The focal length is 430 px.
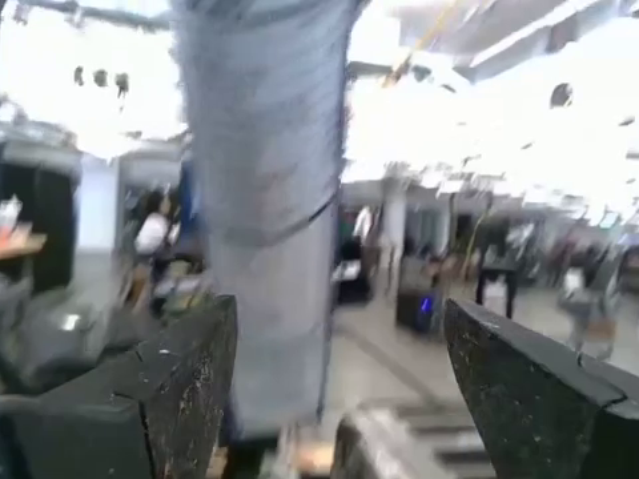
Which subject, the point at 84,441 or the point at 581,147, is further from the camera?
the point at 581,147

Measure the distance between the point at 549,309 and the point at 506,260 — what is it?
2.536 ft

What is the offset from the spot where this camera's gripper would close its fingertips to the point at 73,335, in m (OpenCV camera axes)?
(-0.600, 0.214, 0.908)

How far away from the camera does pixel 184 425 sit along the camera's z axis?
0.234 feet

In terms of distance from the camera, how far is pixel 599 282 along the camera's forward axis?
516.4 cm

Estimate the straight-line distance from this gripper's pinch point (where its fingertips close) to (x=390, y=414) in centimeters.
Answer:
50.8

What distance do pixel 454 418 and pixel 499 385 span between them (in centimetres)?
54.6

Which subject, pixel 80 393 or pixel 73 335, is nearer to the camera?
pixel 80 393

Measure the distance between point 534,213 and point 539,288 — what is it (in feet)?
2.969

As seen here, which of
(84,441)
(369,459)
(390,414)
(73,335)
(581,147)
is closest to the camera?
(84,441)

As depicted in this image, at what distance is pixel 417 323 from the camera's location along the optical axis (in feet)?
17.962

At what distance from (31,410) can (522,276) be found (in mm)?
5825

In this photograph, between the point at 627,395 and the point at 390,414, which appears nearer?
the point at 627,395

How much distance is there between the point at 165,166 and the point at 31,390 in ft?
13.590

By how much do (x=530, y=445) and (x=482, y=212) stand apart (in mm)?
5569

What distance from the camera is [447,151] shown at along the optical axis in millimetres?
4946

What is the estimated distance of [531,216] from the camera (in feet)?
17.185

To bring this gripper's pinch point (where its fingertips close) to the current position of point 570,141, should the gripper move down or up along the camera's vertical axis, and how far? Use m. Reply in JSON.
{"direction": "up", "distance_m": 1.081}

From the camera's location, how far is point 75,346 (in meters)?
0.990

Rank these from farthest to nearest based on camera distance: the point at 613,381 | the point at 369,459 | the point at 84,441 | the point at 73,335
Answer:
the point at 73,335
the point at 369,459
the point at 613,381
the point at 84,441

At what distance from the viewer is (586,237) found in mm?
5177

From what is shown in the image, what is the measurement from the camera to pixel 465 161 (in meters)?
4.961

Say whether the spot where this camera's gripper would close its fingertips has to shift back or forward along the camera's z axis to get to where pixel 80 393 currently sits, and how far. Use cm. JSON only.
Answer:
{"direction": "back", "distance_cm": 5.1}

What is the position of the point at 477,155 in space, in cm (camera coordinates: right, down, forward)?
(177.7, -95.3, 493.5)

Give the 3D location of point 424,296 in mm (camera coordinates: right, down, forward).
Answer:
(1303, 709, 5452)

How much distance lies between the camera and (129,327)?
1224 millimetres

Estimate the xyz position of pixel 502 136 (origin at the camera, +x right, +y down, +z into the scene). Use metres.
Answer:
(2.035, -1.149, 4.873)
